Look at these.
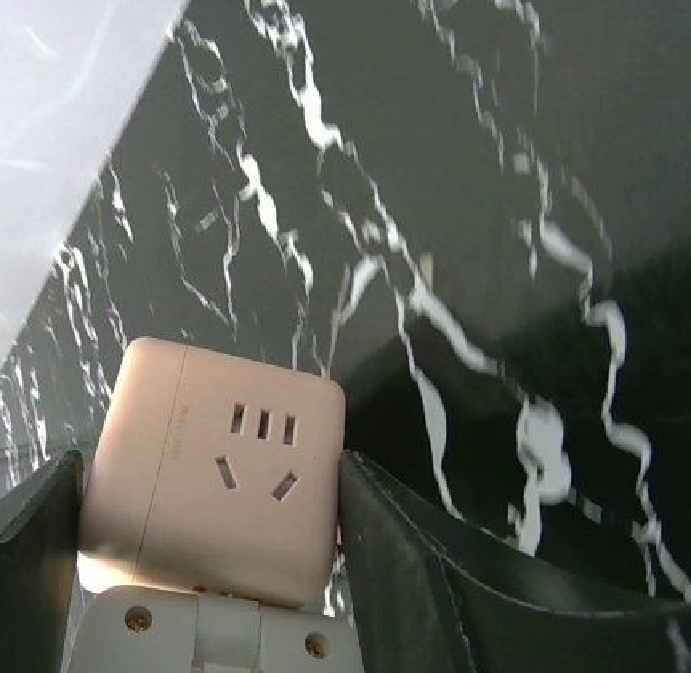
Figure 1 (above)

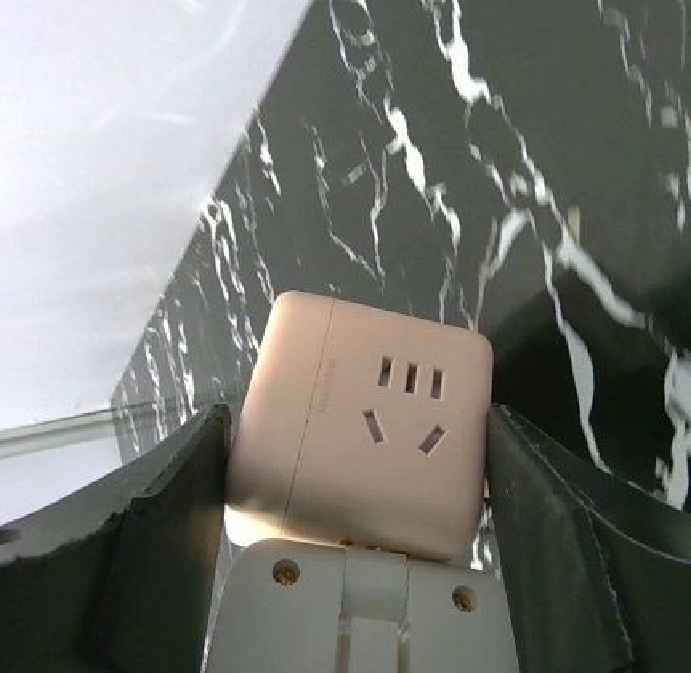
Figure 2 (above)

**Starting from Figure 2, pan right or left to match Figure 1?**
right

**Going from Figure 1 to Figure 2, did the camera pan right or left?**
left

